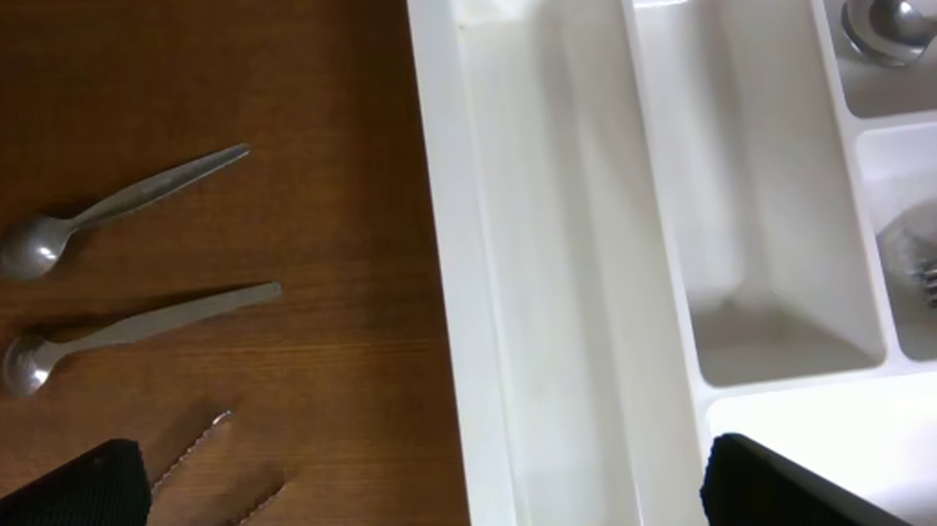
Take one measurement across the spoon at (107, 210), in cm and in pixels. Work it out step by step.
Actual size ≈ 12.5 cm
Edge pixels: (0, 264), (242, 143)
Apparent size = √((242 − 0)² + (264 − 143)²) = 271 px
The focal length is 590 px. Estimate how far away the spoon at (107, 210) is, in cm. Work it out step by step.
Distance = focal length × actual size ÷ apparent size = 590 × 12.5 ÷ 271 = 27.2 cm
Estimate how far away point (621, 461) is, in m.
0.270
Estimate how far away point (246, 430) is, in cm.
26.8
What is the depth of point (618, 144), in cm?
24.8
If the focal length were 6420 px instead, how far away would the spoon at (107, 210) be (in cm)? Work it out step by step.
Distance = focal length × actual size ÷ apparent size = 6420 × 12.5 ÷ 271 = 296.1 cm
